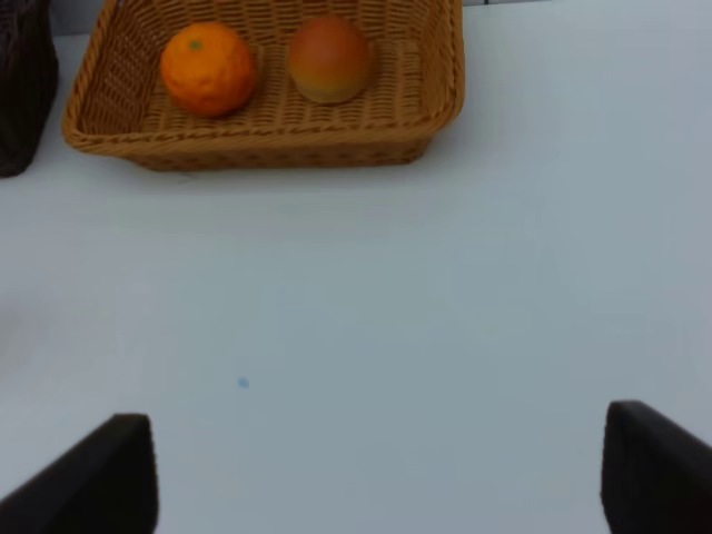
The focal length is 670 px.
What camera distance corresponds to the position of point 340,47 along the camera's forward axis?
520 millimetres

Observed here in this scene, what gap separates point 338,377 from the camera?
0.435 m

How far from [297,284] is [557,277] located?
18.0cm

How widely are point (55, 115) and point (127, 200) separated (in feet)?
0.428

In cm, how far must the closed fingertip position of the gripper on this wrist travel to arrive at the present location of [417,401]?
30.8

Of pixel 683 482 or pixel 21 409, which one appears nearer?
pixel 683 482

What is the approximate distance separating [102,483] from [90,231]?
1.499 ft

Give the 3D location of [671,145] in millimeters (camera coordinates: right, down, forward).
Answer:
(239, -95, 510)

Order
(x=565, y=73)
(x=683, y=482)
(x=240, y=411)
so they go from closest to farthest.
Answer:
1. (x=683, y=482)
2. (x=240, y=411)
3. (x=565, y=73)

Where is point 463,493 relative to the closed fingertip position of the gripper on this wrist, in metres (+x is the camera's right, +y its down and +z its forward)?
(0.059, 0.097, 0.269)

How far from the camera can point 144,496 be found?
0.374ft

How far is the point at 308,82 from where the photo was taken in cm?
53.1

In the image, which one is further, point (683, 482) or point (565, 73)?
point (565, 73)

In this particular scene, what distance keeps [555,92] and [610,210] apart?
12.3cm

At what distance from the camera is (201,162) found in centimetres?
52.5

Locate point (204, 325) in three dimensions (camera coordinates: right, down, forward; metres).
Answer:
(-0.104, 0.037, 0.466)

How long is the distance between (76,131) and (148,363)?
0.174 meters

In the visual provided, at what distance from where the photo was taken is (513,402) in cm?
41.5

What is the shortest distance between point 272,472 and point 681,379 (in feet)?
0.837

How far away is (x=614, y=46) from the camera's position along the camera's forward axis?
1.876 ft

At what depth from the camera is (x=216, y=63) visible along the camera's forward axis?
0.514 m

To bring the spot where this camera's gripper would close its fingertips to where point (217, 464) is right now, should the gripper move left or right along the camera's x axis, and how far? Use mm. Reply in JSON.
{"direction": "left", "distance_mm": 88}

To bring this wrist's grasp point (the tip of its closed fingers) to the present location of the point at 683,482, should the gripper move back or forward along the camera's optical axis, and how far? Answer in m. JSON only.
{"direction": "back", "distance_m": 0.029}

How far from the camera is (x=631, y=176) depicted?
1.635ft

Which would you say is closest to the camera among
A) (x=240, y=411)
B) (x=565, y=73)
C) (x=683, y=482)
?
(x=683, y=482)

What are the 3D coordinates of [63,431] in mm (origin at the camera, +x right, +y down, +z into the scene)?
(-186, 102, 434)

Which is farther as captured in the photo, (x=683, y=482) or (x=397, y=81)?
(x=397, y=81)
